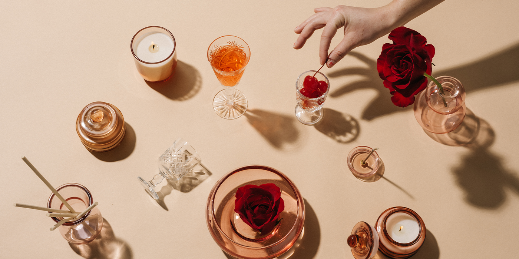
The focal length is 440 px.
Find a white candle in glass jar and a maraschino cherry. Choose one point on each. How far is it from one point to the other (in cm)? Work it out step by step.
White candle in glass jar: pixel (154, 53), depth ≈ 72.1 cm
Maraschino cherry: pixel (314, 85), depth ≈ 67.1 cm
Offset across the image ≈ 26.2 cm
Depth offset = 72.1 - 67.1 = 5.0 cm
Total distance = sqrt(offset across the image^2 + depth offset^2) = sqrt(26.2^2 + 5.0^2) = 26.7 cm
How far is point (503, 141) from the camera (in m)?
0.719
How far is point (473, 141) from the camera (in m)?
0.722
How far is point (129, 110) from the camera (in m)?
0.733
